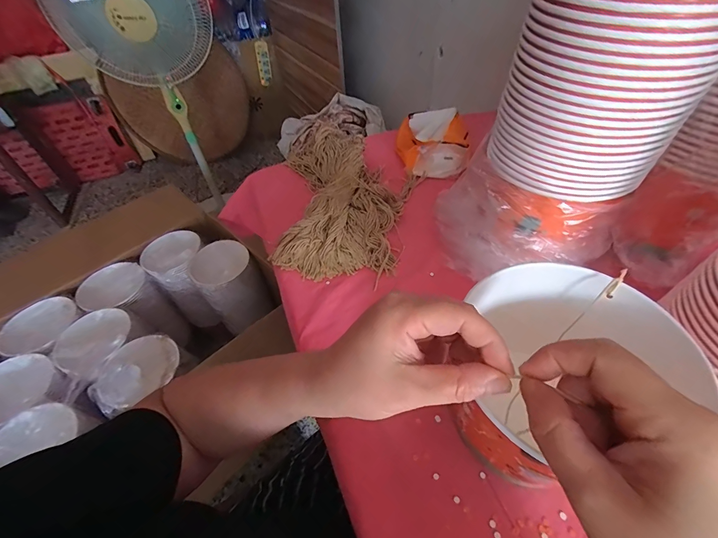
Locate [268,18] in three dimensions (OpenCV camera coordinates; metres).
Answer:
(-0.533, -1.480, 1.951)

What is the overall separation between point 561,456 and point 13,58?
2.454 metres

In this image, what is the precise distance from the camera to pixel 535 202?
36.6cm

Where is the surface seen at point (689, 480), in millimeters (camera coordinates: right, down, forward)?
(113, 72, 113)

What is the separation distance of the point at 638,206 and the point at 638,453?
1.182ft

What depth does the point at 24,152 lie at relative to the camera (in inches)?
68.77

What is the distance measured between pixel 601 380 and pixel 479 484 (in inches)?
8.51

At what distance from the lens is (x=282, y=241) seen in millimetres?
478

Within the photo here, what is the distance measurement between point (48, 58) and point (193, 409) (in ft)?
7.577

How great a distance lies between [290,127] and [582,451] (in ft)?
4.217

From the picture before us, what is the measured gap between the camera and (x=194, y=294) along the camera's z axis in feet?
3.196

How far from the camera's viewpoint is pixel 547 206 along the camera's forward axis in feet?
1.163

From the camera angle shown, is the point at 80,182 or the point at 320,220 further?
the point at 80,182

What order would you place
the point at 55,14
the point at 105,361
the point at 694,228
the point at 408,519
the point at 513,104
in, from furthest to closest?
the point at 55,14, the point at 105,361, the point at 694,228, the point at 513,104, the point at 408,519

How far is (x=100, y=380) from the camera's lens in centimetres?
67.8

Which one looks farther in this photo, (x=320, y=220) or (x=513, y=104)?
(x=320, y=220)

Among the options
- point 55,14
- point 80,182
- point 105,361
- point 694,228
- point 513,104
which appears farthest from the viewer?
point 80,182

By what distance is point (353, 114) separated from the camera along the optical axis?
1123 millimetres

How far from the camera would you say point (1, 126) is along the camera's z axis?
1531 mm

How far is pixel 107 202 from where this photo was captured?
199.9 cm

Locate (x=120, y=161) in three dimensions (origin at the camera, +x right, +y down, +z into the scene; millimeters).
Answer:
(-1545, -695, 2133)

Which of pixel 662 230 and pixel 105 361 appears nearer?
pixel 662 230

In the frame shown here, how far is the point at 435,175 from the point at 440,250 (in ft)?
0.640
